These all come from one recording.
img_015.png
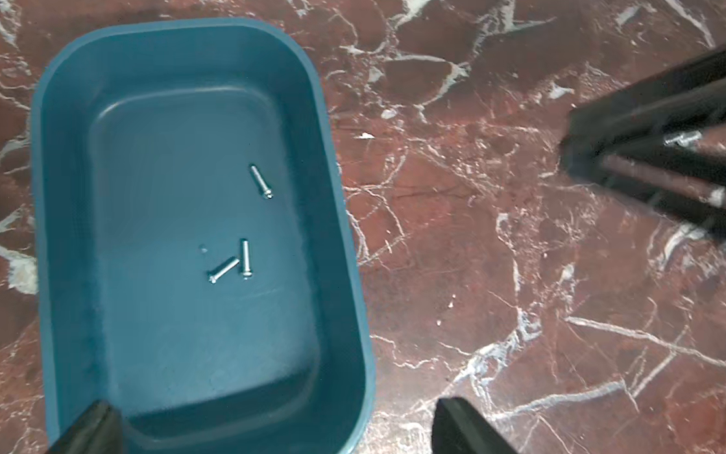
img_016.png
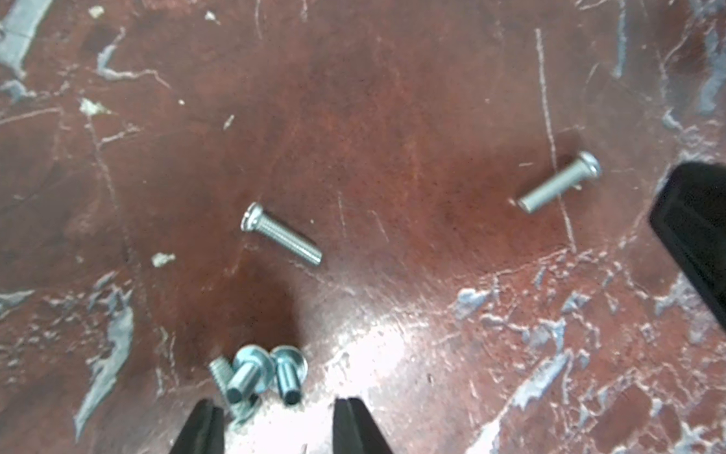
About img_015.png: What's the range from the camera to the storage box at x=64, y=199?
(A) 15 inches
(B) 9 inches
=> B
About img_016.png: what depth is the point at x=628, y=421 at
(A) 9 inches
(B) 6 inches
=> B
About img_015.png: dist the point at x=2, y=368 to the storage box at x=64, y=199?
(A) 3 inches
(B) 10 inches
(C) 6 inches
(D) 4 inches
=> D
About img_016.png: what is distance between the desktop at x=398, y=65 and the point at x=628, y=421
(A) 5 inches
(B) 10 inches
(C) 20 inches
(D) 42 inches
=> A
